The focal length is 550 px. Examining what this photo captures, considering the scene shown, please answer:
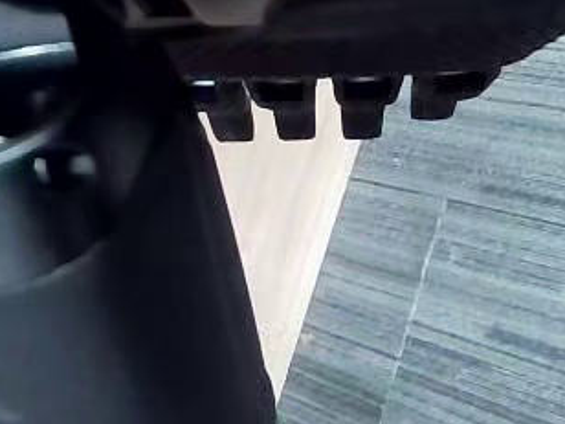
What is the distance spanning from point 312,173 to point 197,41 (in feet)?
1.792

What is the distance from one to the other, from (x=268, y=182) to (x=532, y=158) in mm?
272

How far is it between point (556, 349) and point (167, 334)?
546mm

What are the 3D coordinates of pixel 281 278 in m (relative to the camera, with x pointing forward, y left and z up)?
(0.604, 0.000, -0.073)

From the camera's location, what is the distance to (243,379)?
0.076m

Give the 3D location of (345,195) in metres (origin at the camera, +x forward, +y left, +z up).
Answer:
(0.637, -0.074, 0.019)

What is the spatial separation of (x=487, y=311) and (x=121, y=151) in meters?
0.553

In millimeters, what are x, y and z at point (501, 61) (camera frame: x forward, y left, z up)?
(76, -30, 21)

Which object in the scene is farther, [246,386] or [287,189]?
[287,189]

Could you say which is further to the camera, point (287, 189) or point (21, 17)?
point (287, 189)

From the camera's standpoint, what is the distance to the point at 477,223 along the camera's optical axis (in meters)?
0.570

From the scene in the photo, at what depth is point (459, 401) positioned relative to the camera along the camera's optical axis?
0.549m

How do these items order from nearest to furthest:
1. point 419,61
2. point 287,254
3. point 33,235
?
point 33,235 < point 419,61 < point 287,254

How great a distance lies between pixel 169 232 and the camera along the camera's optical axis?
6.3 centimetres

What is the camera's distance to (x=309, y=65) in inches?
2.94

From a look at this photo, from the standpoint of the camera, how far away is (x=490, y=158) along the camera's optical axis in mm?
576

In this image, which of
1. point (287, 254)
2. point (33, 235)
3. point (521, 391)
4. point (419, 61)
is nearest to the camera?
point (33, 235)

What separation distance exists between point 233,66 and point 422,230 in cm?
54.3

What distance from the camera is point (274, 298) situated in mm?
603

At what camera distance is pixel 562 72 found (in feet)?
1.839

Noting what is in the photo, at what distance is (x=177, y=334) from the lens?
0.064 m

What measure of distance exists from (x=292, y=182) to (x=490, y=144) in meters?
0.214

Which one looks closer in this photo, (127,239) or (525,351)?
(127,239)
